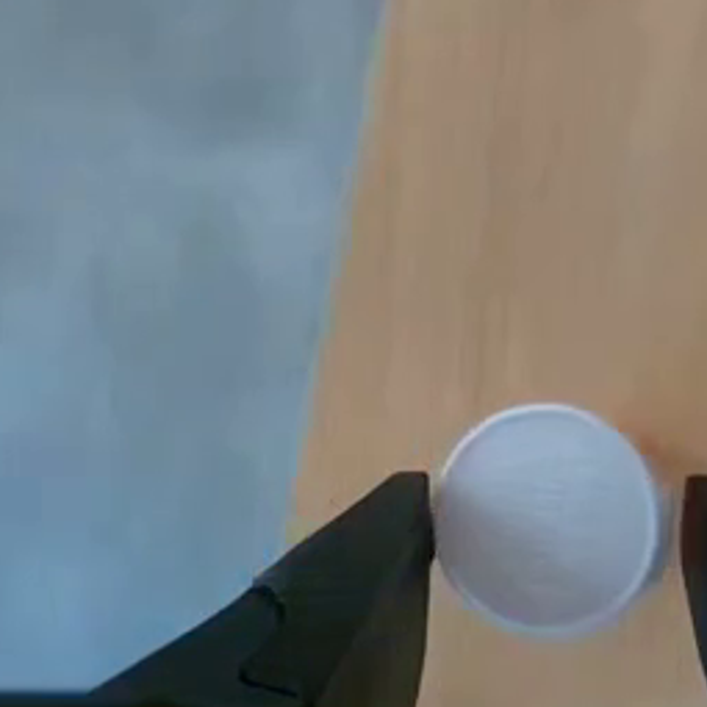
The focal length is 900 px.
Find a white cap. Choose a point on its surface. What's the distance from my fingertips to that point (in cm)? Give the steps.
Where the fingertips would meet: pixel (574, 520), depth ≈ 11.0 cm
White cap: pixel (544, 514), depth ≈ 9.8 cm
Ahead = object depth - fingertip depth = 9.8 - 11.0 = -1.2 cm
Right of the fingertips ≈ -0.4 cm
Down from the fingertips ≈ -0.3 cm
Distance = sqrt(ahead^2 + right^2 + down^2) = sqrt((-1.2)^2 + (-0.4)^2 + (-0.3)^2) = 1.3 cm
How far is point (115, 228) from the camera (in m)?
1.193
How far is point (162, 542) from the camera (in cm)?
116.3
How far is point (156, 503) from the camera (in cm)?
116.8
